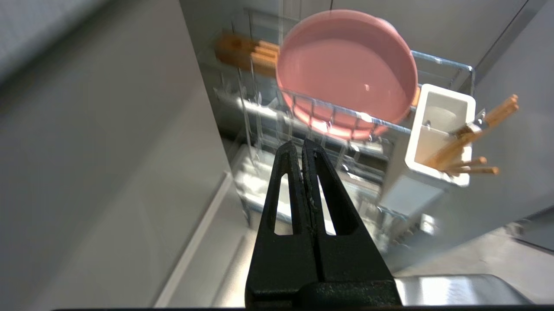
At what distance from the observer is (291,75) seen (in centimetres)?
49.6

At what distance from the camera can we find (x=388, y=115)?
46.7cm

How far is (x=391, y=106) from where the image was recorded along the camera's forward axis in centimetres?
46.5

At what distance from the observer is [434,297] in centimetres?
57.2

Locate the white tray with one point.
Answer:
(437,129)

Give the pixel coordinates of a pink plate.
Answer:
(346, 73)

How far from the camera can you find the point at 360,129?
477mm
